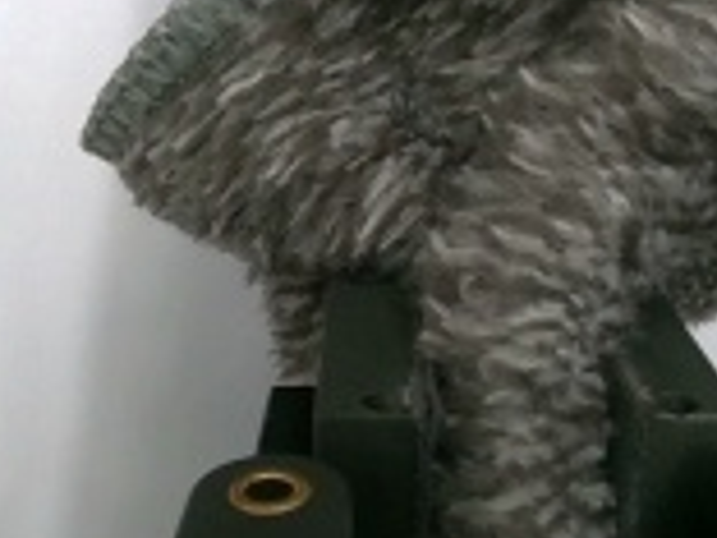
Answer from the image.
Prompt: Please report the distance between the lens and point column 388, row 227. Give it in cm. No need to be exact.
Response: Maybe 9cm.

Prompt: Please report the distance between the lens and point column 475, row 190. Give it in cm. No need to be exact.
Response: Maybe 9cm.

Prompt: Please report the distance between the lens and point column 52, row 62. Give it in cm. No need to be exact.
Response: Maybe 31cm.

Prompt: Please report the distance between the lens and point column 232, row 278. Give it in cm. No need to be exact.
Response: Maybe 28cm.

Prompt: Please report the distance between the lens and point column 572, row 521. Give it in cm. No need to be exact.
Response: Maybe 8cm.

